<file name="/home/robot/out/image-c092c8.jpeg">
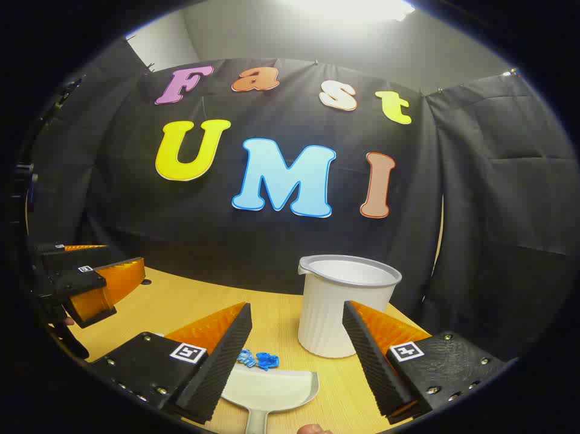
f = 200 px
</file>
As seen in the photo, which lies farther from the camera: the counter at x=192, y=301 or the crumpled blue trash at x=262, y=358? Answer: counter
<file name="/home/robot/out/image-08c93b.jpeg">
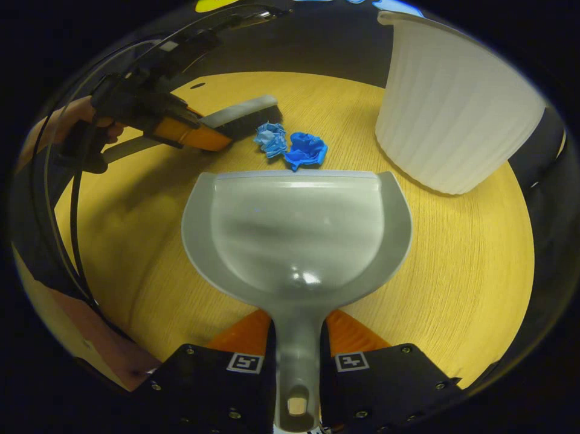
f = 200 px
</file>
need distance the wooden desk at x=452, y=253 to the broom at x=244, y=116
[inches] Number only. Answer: 13
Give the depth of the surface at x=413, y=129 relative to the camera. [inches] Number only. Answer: 6
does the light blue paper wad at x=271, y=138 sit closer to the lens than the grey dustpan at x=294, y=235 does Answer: Nope
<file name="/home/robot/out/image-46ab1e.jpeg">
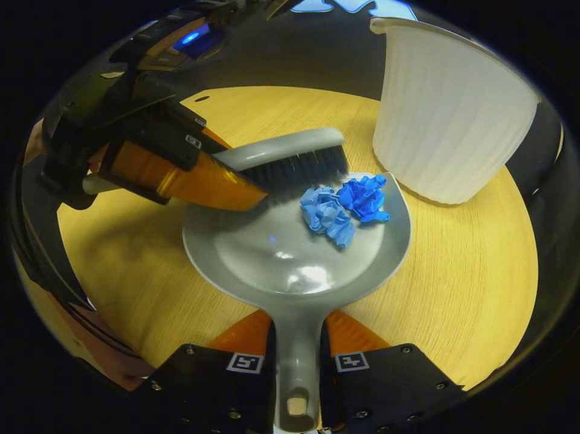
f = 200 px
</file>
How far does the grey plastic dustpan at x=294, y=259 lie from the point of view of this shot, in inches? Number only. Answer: 7
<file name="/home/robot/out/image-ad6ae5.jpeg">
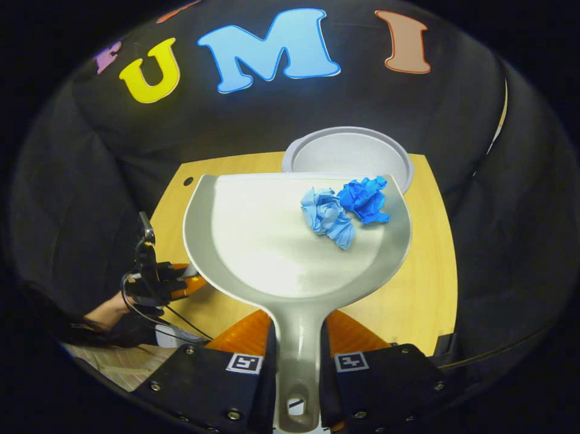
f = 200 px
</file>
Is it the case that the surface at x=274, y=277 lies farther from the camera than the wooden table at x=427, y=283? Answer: Nope
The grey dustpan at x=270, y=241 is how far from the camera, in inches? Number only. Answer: 7
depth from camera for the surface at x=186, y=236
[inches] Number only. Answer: 6
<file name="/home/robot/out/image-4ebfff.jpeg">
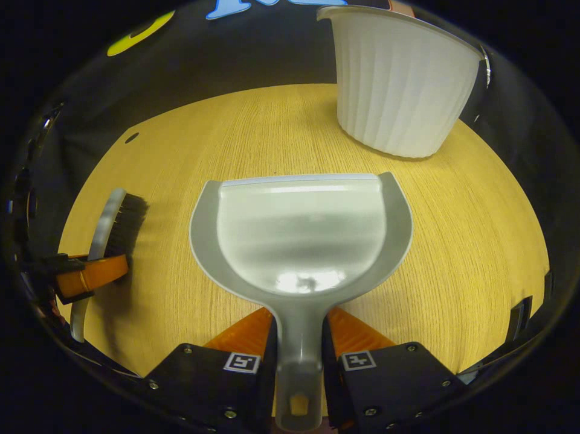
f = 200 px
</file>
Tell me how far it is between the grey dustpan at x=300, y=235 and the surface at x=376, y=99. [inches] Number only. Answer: 8
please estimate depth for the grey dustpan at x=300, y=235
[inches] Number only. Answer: 7
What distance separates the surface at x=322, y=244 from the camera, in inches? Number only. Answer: 7
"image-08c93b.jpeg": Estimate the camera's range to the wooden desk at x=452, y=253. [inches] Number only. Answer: 6
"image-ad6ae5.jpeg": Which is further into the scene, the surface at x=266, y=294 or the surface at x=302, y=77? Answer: surface at x=302, y=77
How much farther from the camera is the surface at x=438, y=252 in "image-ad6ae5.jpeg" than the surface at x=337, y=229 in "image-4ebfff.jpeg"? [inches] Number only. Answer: 8
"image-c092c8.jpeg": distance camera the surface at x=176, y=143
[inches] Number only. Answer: 26
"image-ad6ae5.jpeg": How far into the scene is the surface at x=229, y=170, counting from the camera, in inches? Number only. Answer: 25
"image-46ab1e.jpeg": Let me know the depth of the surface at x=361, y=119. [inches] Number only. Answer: 13
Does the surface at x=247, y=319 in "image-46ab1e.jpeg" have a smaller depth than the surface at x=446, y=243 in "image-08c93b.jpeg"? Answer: Yep
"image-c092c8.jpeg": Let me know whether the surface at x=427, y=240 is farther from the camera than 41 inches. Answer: Nope
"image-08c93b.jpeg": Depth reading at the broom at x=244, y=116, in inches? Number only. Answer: 9
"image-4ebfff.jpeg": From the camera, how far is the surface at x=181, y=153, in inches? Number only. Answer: 12
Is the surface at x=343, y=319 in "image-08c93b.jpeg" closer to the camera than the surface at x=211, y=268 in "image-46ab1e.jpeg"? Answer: Yep
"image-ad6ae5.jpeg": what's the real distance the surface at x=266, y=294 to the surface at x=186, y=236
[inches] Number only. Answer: 3
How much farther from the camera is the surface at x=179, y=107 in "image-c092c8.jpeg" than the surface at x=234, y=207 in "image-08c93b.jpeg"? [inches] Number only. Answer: 18
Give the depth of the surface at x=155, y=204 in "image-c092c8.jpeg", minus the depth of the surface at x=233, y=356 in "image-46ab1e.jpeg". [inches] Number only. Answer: 23
